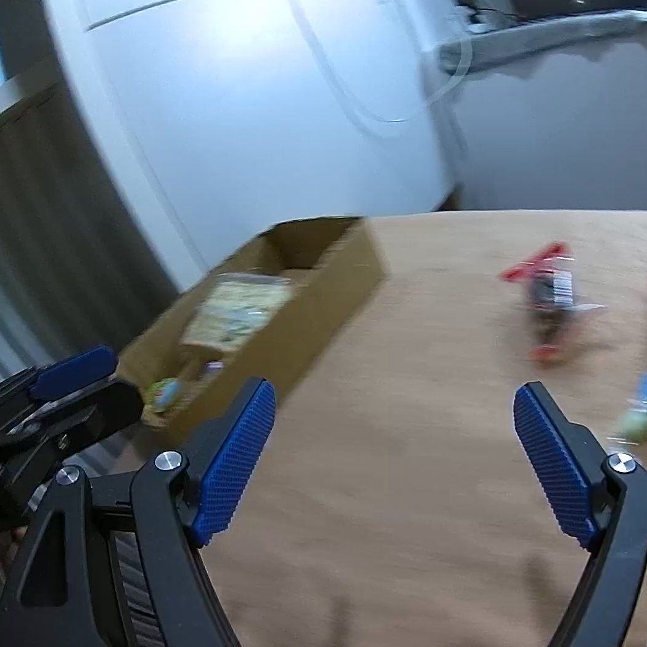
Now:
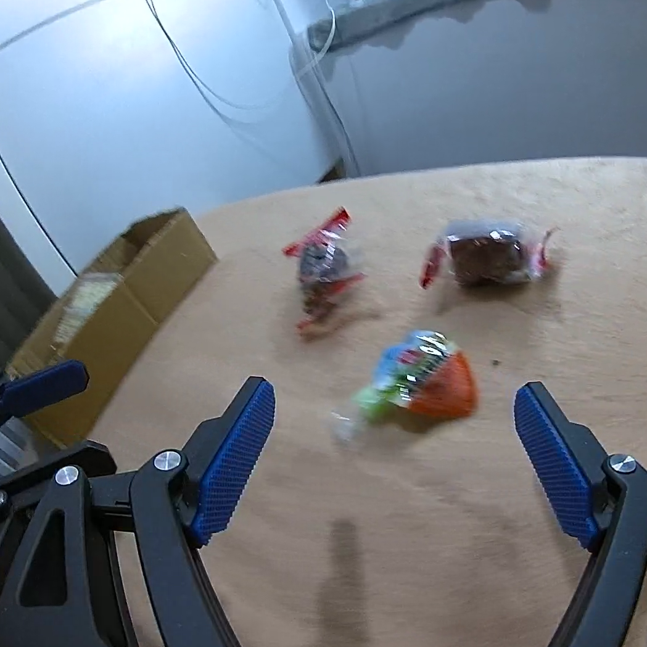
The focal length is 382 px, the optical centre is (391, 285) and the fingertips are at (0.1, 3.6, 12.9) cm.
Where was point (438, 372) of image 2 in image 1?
out of view
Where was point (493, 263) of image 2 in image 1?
out of view
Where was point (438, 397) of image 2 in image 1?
out of view
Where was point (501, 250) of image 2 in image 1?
out of view
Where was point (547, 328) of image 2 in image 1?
out of view
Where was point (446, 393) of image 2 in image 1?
out of view
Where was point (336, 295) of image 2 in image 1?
[571, 325]
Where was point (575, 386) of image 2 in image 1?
out of view
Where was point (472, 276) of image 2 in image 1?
out of view
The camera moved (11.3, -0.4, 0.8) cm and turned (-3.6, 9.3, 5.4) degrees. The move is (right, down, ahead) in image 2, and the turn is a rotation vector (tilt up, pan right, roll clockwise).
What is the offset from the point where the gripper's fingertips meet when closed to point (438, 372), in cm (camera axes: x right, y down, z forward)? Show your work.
Match in image 1: out of view, so can't triangulate
Estimated depth ≈ 16.4 cm
Right of the camera = (x − centre x) × depth / focal length = (438 − 391) × 16.4 / 382 = 2.0 cm
Down from the camera = (y − centre y) × depth / focal length = (372 − 285) × 16.4 / 382 = 3.7 cm
From the fingertips = (right, down, depth) − fingertips = (2.0, 3.7, 16.4) − (0.1, 3.6, 12.9) = (1.9, 0.1, 3.5) cm
Is that point where the fingertips would close? no
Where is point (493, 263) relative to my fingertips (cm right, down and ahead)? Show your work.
Match in image 1: out of view, so can't triangulate
Estimated depth ≈ 19.8 cm
Right of the camera = (x − centre x) × depth / focal length = (493 − 391) × 19.8 / 382 = 5.3 cm
Down from the camera = (y − centre y) × depth / focal length = (263 − 285) × 19.8 / 382 = -1.1 cm
From the fingertips = (right, down, depth) − fingertips = (5.3, -1.1, 19.8) − (0.1, 3.6, 12.9) = (5.2, -4.7, 6.9) cm
Is that point where the fingertips would close? no
